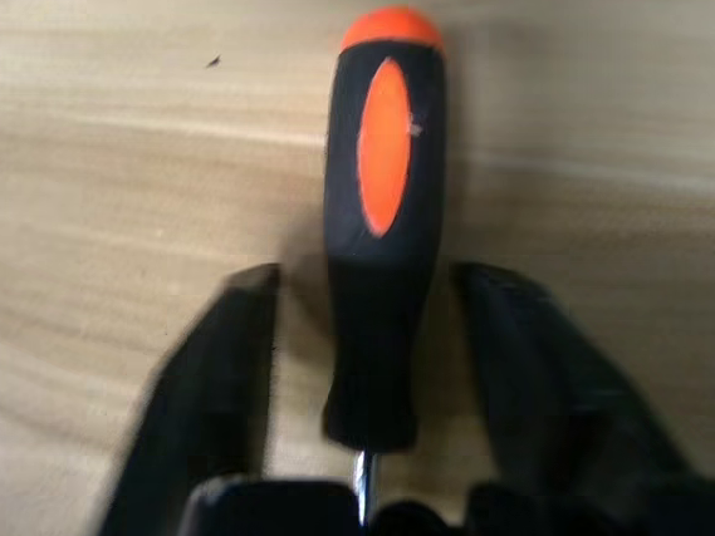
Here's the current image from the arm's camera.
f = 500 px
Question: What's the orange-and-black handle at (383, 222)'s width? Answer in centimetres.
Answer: 2 centimetres.

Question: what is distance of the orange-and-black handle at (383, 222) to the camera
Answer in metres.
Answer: 0.10 metres.

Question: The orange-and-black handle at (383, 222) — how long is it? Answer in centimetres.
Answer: 9 centimetres.

